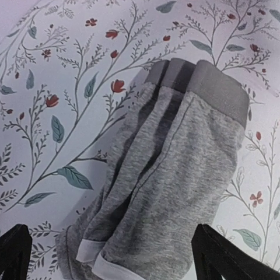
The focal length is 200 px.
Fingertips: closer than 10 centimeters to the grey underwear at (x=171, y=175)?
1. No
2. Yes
2.

